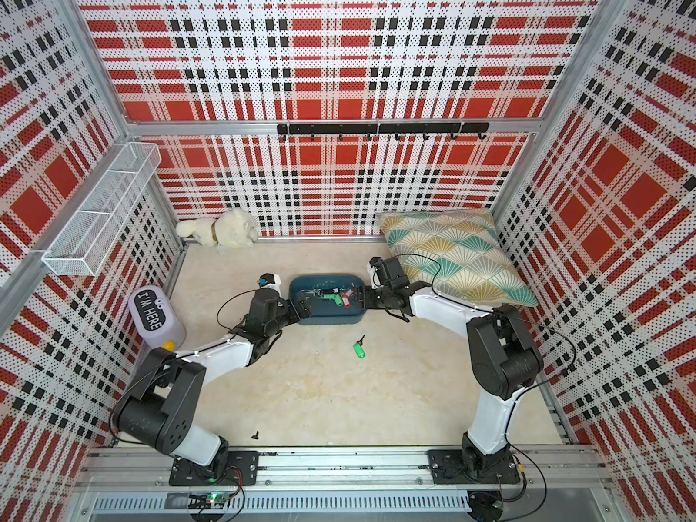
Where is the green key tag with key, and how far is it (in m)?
(357, 346), 0.954 m
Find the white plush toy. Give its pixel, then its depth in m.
(234, 228), 1.141 m
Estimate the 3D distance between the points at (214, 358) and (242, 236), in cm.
67.2
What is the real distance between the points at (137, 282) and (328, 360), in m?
0.639
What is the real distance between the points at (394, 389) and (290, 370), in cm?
29.5
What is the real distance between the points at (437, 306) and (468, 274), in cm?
38.1
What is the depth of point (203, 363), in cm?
51.0
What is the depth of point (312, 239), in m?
1.312
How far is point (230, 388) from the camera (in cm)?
88.9
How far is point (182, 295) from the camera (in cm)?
109.7
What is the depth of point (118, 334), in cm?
89.8
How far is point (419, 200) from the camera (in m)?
1.170
